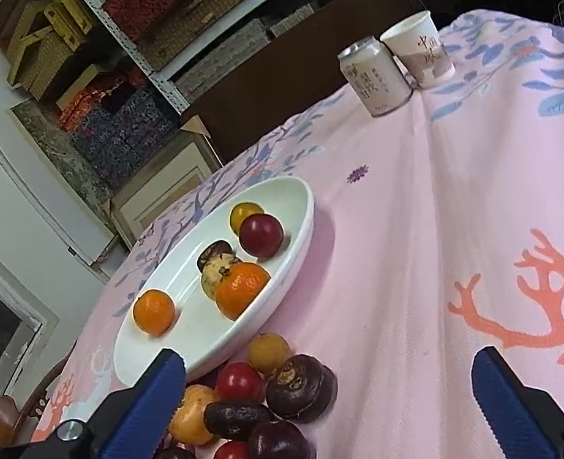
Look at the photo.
### how far away is the surface at x=175, y=385 from the camera in this shot
(1) 17 cm
(2) 10 cm
(2)

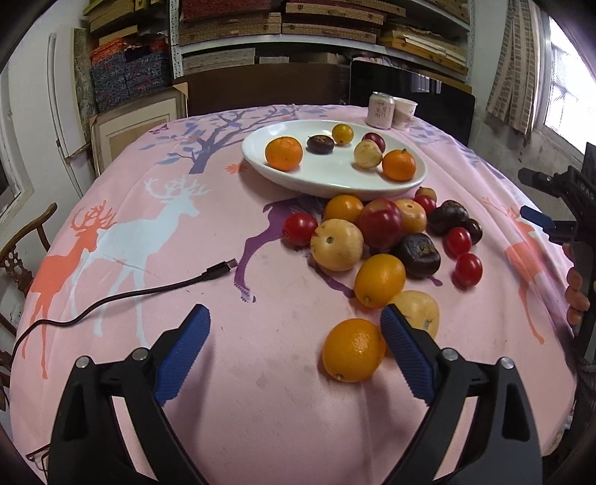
### how far away is the surface at x=341, y=267 from the camera in this shot
(1) 17 cm
(2) 31 cm
(1)

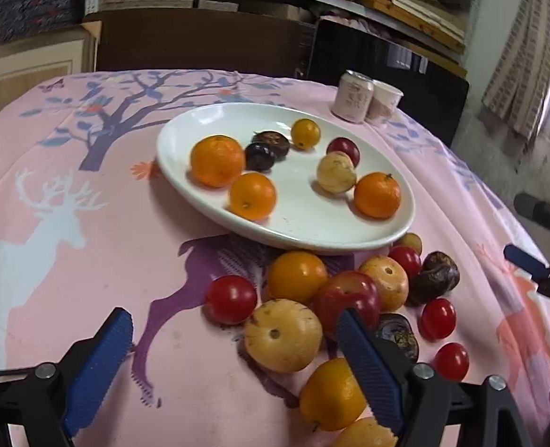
### how far away is the surface at x=390, y=329 from the camera in this shot
(1) 24 cm
(2) 17 cm
(3) 12 cm
(4) 34 cm
(2)

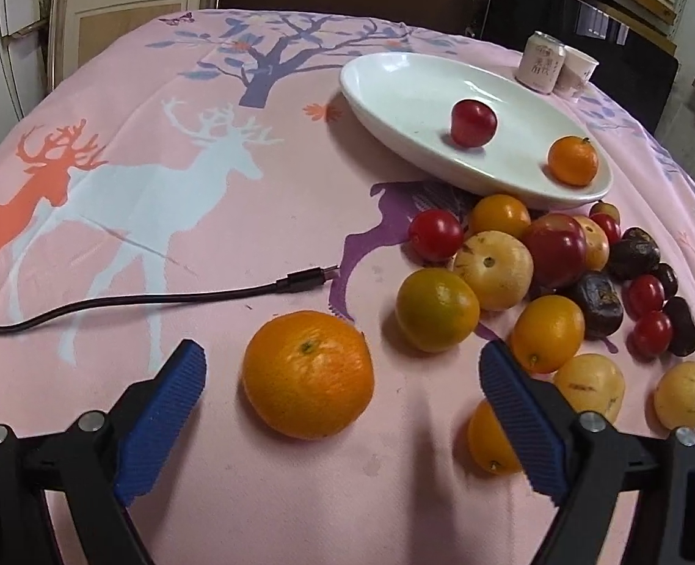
### how far away is the surface at x=278, y=540 from the camera in this shot
(1) 11 cm
(2) 21 cm
(1)

